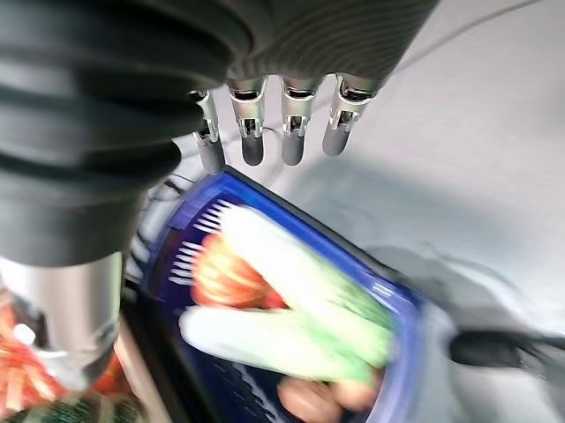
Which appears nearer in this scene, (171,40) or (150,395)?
(171,40)

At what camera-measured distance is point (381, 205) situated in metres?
0.605

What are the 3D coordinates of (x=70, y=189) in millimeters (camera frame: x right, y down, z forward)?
(-36, -6, 51)

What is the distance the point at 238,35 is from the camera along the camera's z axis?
6.0cm

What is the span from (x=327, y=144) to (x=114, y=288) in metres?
0.137

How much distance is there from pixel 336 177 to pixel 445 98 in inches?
11.22

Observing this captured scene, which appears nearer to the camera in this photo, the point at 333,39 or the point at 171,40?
the point at 171,40

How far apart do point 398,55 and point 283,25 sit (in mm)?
45

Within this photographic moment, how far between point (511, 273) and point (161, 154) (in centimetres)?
64.3

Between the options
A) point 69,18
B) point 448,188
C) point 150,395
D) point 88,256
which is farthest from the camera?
point 448,188

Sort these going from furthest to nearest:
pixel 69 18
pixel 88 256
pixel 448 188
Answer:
pixel 448 188, pixel 88 256, pixel 69 18

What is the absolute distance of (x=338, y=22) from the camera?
6.9cm

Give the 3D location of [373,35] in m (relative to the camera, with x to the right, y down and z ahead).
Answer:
(0.029, -0.051, 0.076)

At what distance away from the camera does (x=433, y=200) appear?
57.4 cm

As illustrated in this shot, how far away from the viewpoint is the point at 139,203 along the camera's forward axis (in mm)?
66

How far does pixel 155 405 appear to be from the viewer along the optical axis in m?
0.379

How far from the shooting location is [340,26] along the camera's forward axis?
7.1 centimetres

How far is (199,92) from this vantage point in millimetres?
92

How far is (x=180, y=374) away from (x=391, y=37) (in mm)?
506

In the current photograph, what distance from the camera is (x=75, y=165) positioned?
0.050 metres

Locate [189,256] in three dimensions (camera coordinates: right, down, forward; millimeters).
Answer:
(-165, 67, 582)

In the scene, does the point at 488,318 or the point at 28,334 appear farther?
the point at 488,318

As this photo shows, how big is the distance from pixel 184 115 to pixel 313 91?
8.9cm
